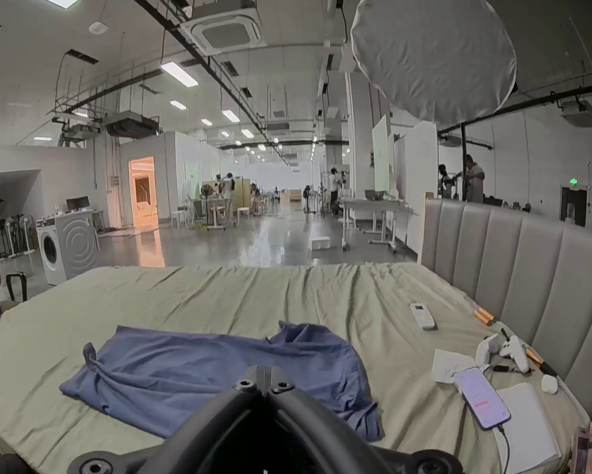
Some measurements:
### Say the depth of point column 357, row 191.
about 604.1 centimetres

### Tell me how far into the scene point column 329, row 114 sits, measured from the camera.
about 732.7 centimetres

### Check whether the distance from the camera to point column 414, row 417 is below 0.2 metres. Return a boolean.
false

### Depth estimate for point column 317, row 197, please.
about 757.4 centimetres

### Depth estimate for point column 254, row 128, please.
about 779.0 centimetres

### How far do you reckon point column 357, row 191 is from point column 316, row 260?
about 351.4 centimetres

